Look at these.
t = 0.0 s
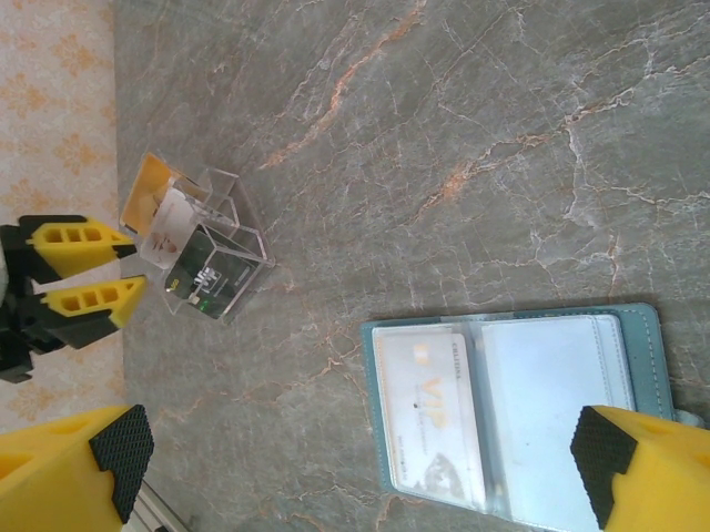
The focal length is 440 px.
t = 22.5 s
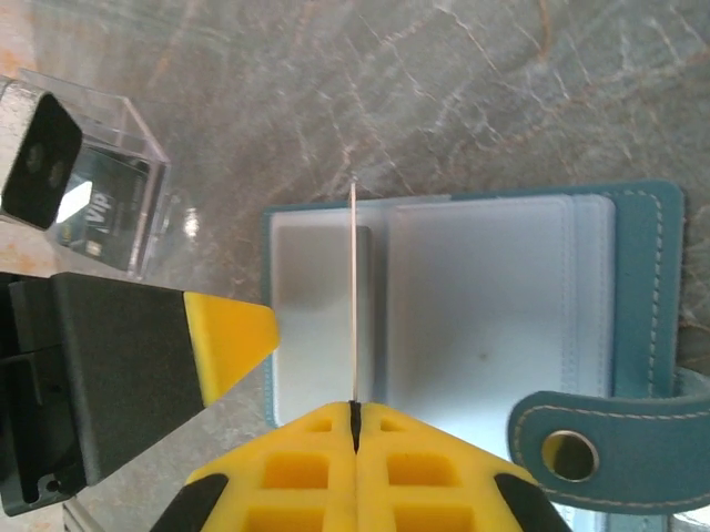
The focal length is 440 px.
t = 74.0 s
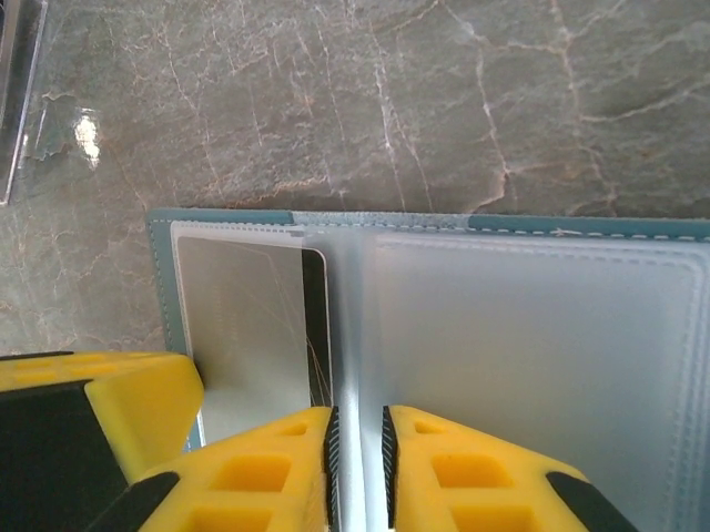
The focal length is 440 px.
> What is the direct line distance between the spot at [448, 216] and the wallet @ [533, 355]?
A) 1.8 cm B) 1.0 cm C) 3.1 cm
C)
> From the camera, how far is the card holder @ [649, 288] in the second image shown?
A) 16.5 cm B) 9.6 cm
B)
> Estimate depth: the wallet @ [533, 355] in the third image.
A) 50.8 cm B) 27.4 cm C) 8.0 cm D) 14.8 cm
C)
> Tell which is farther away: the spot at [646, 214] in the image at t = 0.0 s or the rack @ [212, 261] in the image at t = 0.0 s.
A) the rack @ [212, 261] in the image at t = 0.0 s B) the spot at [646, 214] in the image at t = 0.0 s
A)
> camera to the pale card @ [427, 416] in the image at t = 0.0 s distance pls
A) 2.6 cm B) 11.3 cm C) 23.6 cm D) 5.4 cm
C)
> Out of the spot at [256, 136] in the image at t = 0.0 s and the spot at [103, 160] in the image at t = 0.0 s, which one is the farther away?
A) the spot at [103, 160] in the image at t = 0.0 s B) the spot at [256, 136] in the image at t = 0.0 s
A)
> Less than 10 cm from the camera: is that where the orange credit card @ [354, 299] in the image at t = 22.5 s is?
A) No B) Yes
A)
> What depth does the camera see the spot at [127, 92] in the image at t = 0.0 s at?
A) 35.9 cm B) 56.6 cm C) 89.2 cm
B)
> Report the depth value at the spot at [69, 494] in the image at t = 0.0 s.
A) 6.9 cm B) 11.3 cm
A)
